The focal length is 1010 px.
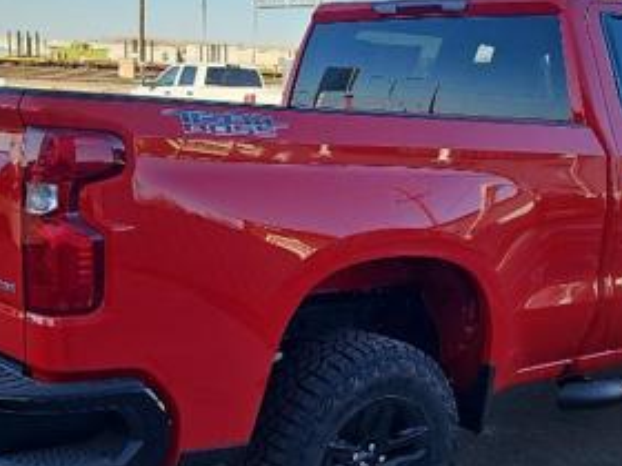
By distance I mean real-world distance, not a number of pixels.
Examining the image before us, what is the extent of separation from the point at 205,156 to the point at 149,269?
1.05 feet

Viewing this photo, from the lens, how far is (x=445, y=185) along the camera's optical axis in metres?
3.15

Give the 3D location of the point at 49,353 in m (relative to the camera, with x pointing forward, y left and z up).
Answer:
(2.42, 0.62, -0.29)

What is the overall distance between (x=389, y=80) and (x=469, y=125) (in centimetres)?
116

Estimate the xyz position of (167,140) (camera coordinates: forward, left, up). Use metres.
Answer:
(2.49, 0.35, 0.22)

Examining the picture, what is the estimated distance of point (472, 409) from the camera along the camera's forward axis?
352 cm

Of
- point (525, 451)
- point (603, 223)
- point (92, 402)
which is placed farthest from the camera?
point (525, 451)

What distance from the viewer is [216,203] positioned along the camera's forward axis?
102 inches

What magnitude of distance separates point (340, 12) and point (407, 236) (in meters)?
1.99

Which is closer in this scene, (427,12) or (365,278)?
(365,278)

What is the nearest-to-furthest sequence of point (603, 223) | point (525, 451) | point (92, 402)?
point (92, 402), point (603, 223), point (525, 451)

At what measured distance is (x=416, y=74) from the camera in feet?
14.0

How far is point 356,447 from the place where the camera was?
311 cm

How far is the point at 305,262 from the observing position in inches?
110

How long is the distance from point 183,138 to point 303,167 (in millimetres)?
391

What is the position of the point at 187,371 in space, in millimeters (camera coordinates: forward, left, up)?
(2604, 317, -358)

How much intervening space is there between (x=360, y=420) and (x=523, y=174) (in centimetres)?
101

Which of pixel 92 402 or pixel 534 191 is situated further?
pixel 534 191

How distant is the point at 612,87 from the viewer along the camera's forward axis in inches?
151

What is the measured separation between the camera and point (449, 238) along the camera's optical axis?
10.4 feet

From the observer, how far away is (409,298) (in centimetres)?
368

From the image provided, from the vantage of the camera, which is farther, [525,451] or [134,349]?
[525,451]

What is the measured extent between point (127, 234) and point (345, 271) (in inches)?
35.0
